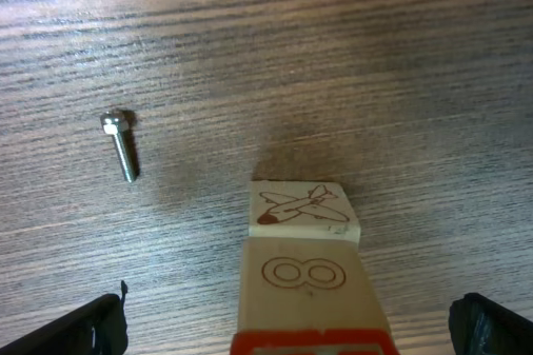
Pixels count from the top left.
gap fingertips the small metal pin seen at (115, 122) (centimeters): 7.4
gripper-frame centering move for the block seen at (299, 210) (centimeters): 0.2 right, 2.4 up
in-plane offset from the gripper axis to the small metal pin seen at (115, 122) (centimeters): 5.1 left, 4.7 up
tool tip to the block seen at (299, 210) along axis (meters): 0.015
